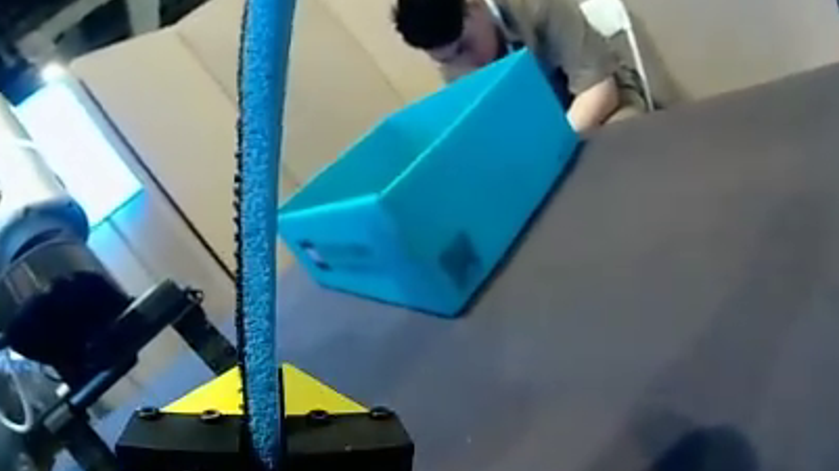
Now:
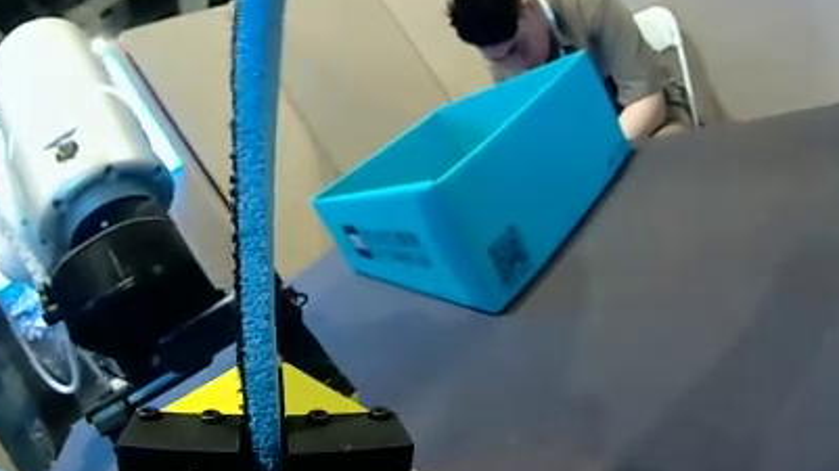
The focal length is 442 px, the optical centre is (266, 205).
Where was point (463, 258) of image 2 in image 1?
[415, 265]
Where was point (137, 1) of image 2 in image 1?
[88, 24]
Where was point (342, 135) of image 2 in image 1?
[297, 147]
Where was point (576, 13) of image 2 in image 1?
[521, 8]
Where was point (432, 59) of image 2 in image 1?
[384, 64]
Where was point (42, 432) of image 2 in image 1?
[28, 465]
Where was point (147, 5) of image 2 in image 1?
[99, 28]
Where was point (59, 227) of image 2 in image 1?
moved
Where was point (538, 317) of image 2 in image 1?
[496, 316]
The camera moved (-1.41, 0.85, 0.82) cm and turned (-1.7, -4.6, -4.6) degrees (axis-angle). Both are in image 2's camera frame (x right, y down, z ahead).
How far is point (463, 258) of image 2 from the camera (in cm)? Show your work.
Match in image 1: (415, 265)
Lens distortion: too large to triangulate
Depth ≈ 36.3 cm
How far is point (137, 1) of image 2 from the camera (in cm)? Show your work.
Match in image 1: (88, 24)
Lens distortion: too large to triangulate
Depth ≈ 520.8 cm
